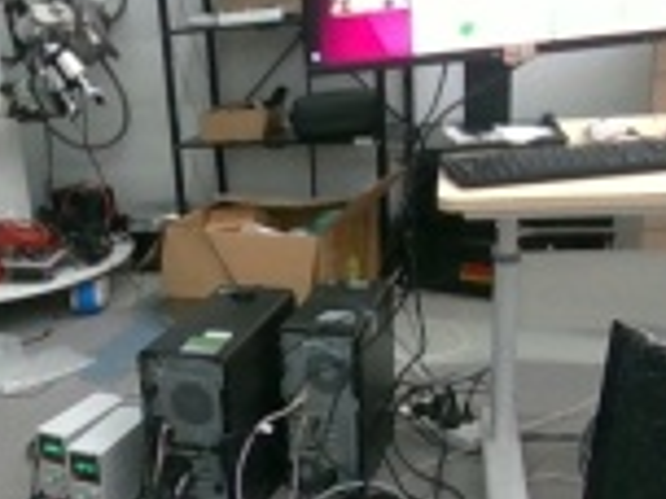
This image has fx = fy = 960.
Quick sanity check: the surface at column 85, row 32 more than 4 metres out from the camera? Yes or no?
no
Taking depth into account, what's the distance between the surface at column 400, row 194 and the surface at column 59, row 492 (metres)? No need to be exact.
around 1.54 metres
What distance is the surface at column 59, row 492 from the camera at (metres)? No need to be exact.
around 1.83 metres
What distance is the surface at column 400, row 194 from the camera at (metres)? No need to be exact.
around 3.02 metres
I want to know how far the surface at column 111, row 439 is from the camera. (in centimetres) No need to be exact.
around 179 centimetres
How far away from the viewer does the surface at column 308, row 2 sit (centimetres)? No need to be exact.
around 171 centimetres
